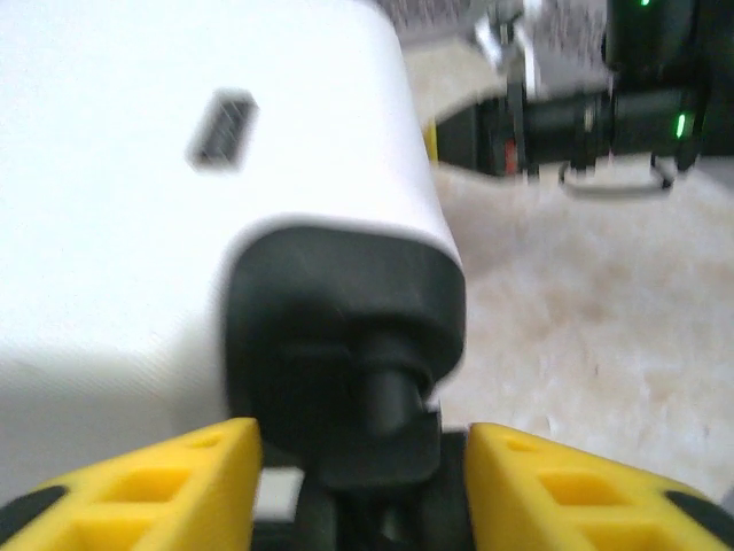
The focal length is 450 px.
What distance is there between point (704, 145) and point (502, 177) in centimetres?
12.4

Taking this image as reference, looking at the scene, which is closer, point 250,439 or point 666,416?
point 250,439

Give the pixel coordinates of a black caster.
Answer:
(384, 396)

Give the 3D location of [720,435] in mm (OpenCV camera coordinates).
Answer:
(278, 120, 343)

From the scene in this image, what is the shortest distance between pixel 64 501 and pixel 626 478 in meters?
0.08

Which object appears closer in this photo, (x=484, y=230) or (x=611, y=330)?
(x=611, y=330)

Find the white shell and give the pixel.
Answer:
(139,230)

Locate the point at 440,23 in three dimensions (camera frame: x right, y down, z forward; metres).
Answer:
(0.146, -0.457, 0.800)

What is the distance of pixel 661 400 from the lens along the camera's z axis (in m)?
0.36

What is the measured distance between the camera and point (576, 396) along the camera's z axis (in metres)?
0.35

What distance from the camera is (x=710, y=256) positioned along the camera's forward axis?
0.49 m

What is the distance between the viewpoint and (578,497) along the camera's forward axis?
72 millimetres

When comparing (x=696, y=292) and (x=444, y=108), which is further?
(x=444, y=108)

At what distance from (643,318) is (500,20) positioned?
292 millimetres

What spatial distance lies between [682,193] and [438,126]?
400 millimetres

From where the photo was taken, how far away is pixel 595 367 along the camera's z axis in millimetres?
375

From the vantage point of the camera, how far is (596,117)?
0.31 metres

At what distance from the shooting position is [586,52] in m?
0.71

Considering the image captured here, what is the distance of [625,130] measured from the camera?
306 mm
